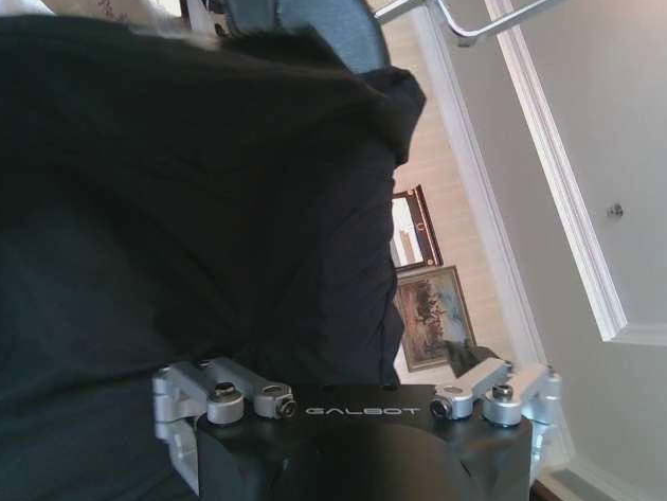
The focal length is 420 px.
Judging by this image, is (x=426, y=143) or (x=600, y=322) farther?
(x=426, y=143)

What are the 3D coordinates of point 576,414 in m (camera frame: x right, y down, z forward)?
(1.875, 1.269, 3.180)

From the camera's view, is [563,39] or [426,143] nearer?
[563,39]

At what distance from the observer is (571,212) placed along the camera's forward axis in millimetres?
2705

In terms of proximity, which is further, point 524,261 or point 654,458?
point 524,261

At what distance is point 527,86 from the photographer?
2894 mm

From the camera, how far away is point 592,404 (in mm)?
2915

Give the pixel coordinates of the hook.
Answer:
(461,32)

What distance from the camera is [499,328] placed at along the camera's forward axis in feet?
11.794

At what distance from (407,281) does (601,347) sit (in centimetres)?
154.1

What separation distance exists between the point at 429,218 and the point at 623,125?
172.8 centimetres

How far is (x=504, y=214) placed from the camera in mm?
3627

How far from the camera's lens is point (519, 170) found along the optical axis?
3172mm

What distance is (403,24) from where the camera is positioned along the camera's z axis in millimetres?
4170

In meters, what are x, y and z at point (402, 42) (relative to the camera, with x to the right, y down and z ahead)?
(0.697, -2.088, 4.160)

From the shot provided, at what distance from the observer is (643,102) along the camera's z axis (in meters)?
2.017

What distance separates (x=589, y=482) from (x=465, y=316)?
4.750 feet

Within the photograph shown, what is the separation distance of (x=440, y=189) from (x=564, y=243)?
4.321 feet
